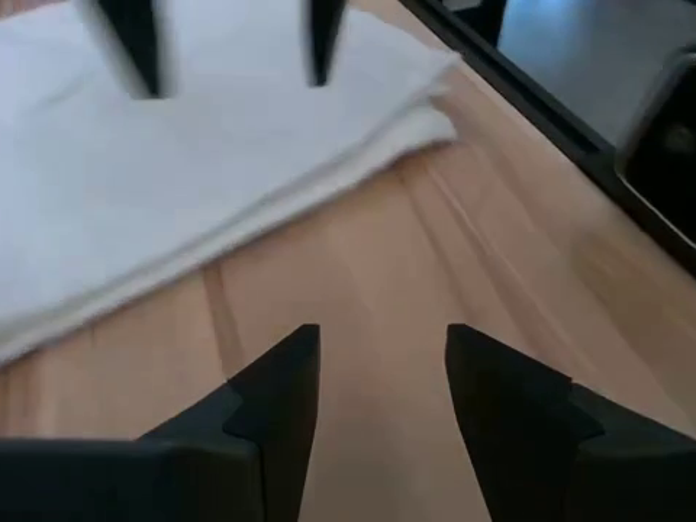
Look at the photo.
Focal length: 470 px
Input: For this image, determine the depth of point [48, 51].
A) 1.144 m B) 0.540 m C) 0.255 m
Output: C) 0.255 m
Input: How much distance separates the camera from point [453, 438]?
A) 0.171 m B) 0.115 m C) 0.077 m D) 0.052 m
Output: B) 0.115 m
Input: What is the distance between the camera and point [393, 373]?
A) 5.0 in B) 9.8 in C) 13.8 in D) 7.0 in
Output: A) 5.0 in
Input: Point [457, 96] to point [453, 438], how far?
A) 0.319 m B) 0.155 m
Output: B) 0.155 m
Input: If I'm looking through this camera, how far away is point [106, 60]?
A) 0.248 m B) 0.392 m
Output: A) 0.248 m
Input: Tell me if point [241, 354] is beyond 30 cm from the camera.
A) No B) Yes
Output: A) No
